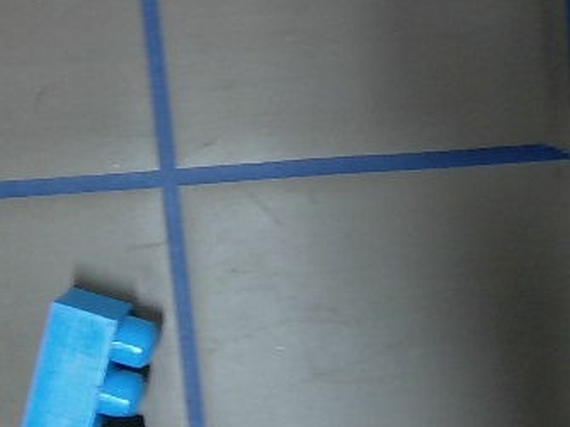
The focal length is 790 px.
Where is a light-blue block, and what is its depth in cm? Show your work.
Position in the image: (94, 335)
Edges: (35, 370), (138, 398)
Size in the image = sqrt((138 - 35)**2 + (398 - 370)**2) = 107 px
True size ~ 5.9 cm
Distance from the camera = focal length * true size / size in the image = 790 * 5.9 / 107 = 43.6 cm
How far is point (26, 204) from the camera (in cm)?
46.2
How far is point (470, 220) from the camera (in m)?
0.46
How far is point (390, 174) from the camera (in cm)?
45.6
